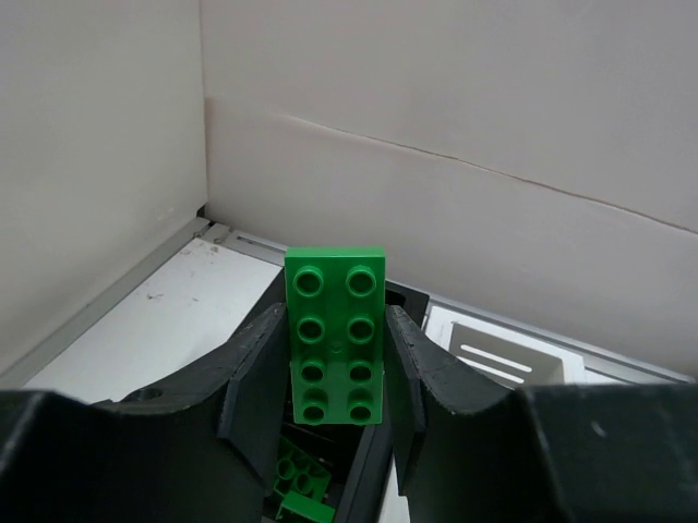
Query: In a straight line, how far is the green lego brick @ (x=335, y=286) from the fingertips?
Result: 0.019 meters
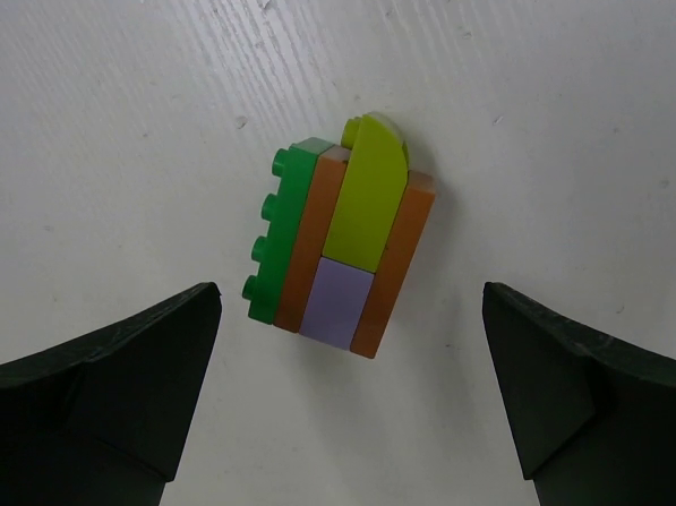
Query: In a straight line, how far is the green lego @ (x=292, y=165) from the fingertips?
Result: 0.046 meters
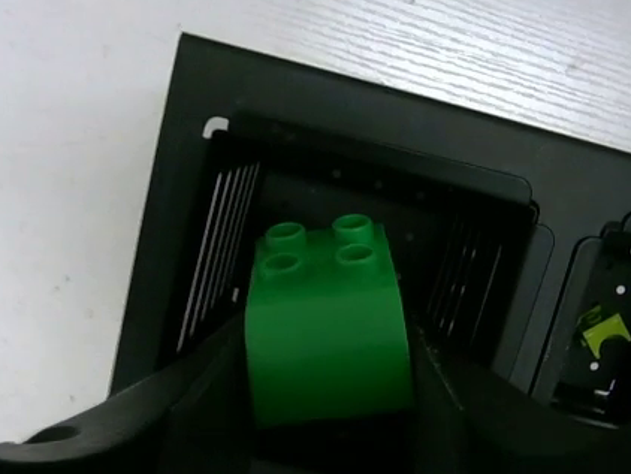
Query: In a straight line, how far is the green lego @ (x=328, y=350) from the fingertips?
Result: 0.036 meters
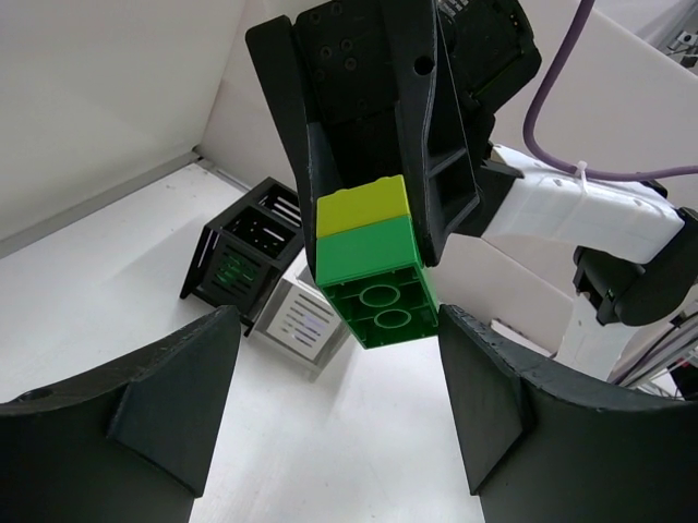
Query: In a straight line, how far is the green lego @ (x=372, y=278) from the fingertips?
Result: 0.024 meters
